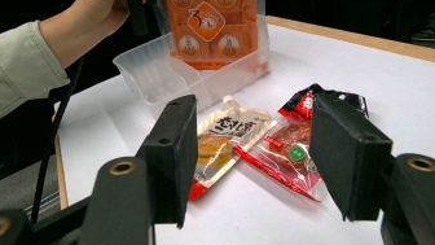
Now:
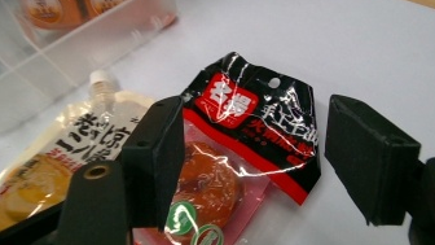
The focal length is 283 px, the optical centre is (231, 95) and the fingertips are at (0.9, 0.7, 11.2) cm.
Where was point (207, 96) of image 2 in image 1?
[301, 105]
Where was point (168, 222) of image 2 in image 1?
[290, 155]
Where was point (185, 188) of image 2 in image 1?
[300, 141]
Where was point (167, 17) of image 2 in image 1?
[265, 69]
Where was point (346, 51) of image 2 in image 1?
[385, 87]
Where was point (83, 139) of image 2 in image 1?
[224, 129]
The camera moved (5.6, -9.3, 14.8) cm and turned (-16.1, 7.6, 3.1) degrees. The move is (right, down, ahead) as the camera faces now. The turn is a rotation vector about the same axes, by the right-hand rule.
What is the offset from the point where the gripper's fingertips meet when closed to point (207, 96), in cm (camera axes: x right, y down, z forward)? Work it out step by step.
Same point in image 1: (301, 105)
Lens distortion: small
Without the rotation = (301, 105) rotated by (16.1, -7.6, -3.1) degrees = (262, 22)
Disparity in y = 22 - 96 = -74 px
Pixels from centre = 22 - 95 = -73 px
Depth = (focal length * move down - pixels from centre * move ahead) / disparity = (283 * (-9.3) - (-73) * 14.8) / (-74) = (-2631.9 - (-1080.4)) / (-74) = -1551.5 / (-74) = 21.0 cm
Right of the camera = (x - centre x) * depth / focal length = (207 - 231) * 21.0 / 283 = -1.8 cm
Down from the camera = (y - centre y) * depth / focal length = (96 - 95) * 21.0 / 283 = 0.1 cm
Offset = (right, down, depth) - fingertips = (-1.8, 0.1, 21.0) - (0.9, 0.7, 11.2) = (-2.7, -0.6, 9.8) cm
Between the fingers? no
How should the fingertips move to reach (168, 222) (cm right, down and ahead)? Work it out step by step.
Same point in image 1: (290, 155)
Lens distortion: small
Without the rotation = (290, 155) rotated by (16.1, -7.6, -3.1) degrees = (252, 72)
Disparity in y = 72 - 222 = -150 px
Pixels from centre = 72 - 95 = -23 px
Depth = (focal length * move down - pixels from centre * move ahead) / disparity = (283 * (-9.3) - (-23) * 14.8) / (-150) = (-2631.9 - (-340.4)) / (-150) = -2291.5 / (-150) = 15.3 cm
Right of the camera = (x - centre x) * depth / focal length = (168 - 231) * 15.3 / 283 = -3.4 cm
Down from the camera = (y - centre y) * depth / focal length = (222 - 95) * 15.3 / 283 = 6.9 cm
Offset = (right, down, depth) - fingertips = (-3.4, 6.9, 15.3) - (0.9, 0.7, 11.2) = (-4.3, 6.2, 4.1) cm
Between the fingers? no
